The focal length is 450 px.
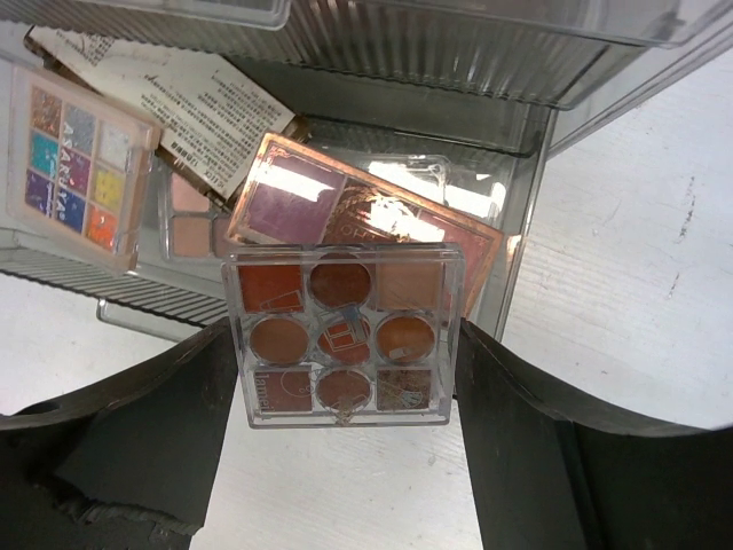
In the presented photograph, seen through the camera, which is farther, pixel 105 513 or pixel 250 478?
pixel 250 478

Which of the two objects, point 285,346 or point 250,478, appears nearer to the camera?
point 285,346

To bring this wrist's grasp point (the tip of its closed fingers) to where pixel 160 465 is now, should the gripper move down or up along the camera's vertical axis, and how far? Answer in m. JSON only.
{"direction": "down", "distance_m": 0.021}

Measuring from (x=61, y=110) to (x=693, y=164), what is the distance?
317mm

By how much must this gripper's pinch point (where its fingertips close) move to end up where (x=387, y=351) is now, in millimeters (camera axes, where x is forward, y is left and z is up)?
(-4, -13, -6)

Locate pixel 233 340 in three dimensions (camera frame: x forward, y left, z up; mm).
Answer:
(138, 41, -18)

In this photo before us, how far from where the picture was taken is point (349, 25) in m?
0.119

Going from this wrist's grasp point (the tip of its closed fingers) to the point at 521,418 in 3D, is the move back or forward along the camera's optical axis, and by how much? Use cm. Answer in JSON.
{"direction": "back", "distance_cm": 6.3}

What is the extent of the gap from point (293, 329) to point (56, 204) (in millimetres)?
147

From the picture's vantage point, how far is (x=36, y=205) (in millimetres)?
211

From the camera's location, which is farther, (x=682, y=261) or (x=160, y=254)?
(x=682, y=261)

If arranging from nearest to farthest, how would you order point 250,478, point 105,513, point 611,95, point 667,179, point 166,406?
point 105,513, point 166,406, point 611,95, point 667,179, point 250,478

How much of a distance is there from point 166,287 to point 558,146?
179 mm

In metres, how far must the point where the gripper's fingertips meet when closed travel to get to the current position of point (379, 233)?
0.050

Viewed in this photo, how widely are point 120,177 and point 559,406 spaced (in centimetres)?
19.1

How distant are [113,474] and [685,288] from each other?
28.2 cm

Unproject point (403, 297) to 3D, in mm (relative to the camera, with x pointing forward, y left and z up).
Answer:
(137, -11, -5)

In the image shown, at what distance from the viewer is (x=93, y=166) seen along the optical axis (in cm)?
19.4

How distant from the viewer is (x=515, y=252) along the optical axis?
17.1cm

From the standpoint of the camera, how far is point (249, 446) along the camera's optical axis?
0.281m

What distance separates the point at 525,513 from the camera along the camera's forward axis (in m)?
0.084

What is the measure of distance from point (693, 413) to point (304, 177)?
0.251 metres

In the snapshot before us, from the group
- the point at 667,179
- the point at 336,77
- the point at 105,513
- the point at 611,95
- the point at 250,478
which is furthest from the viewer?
the point at 250,478

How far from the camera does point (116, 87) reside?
0.627 ft

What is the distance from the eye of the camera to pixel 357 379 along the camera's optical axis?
0.150 m

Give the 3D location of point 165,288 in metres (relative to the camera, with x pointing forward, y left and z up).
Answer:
(0.207, 0.093, -0.003)

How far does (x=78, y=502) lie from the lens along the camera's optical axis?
0.066m
